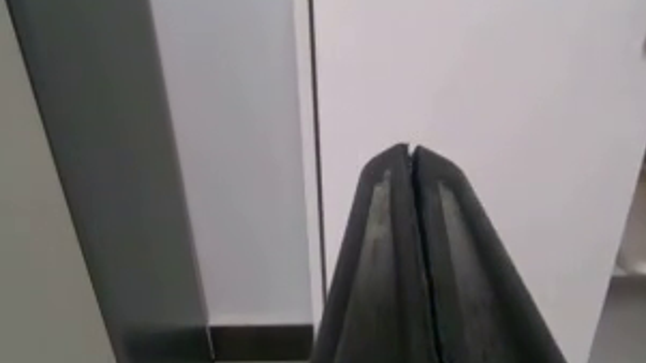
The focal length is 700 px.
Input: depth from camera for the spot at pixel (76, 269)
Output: Looking through the camera, the spot at pixel (76, 269) is about 22.5 inches away.
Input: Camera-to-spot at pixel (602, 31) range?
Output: The spot at pixel (602, 31) has a depth from the camera of 17.8 inches.
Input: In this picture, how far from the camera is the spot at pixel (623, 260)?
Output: In camera coordinates, the spot at pixel (623, 260) has a depth of 25.7 inches.
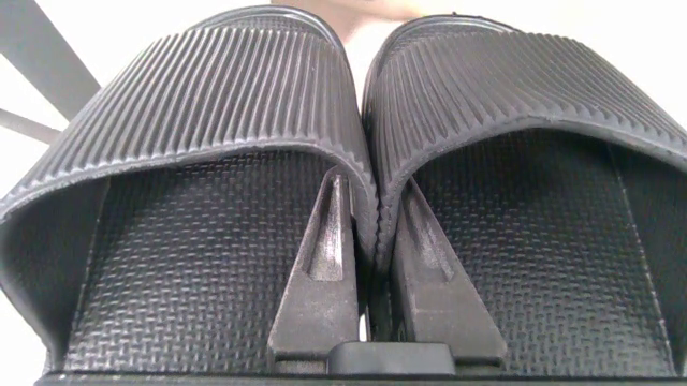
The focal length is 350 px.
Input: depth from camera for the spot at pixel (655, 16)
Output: Looking through the camera, the spot at pixel (655, 16) is about 14.4 inches away.
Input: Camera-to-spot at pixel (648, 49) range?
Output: The spot at pixel (648, 49) has a depth from the camera of 15.5 inches.
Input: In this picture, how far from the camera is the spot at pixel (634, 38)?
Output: In camera coordinates, the spot at pixel (634, 38) has a depth of 15.2 inches.
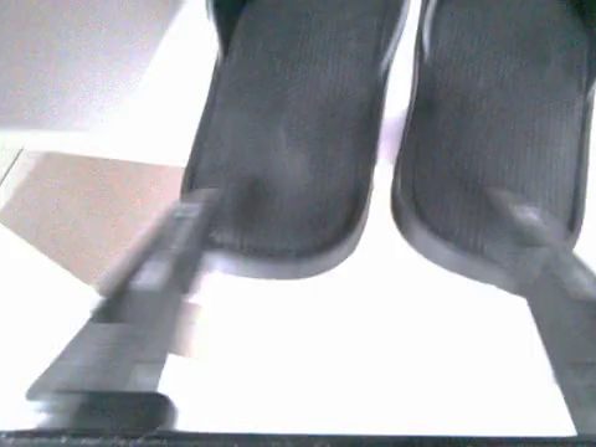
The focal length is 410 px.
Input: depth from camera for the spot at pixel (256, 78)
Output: Looking through the camera, the spot at pixel (256, 78) is about 7.3 inches away.
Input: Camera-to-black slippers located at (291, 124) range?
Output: The black slippers located at (291, 124) have a depth from the camera of 7.0 inches.
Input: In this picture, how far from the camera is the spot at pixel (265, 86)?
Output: In camera coordinates, the spot at pixel (265, 86) has a depth of 7.2 inches.
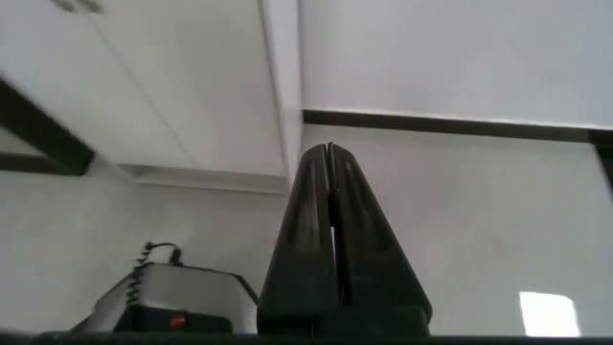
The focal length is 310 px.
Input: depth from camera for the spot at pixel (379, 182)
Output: Looking through the camera, the spot at pixel (379, 182) is about 37.1 inches away.
